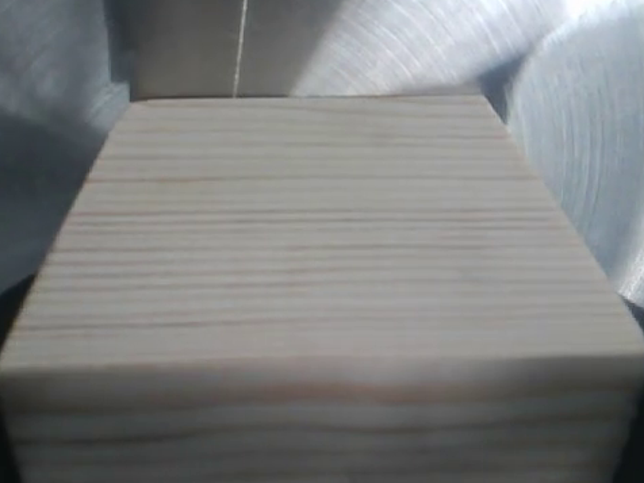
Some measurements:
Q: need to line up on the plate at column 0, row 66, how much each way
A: Adjust 6.4 centimetres to the left and 4.3 centimetres up.
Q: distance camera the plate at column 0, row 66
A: The plate at column 0, row 66 sits about 13.7 centimetres away.
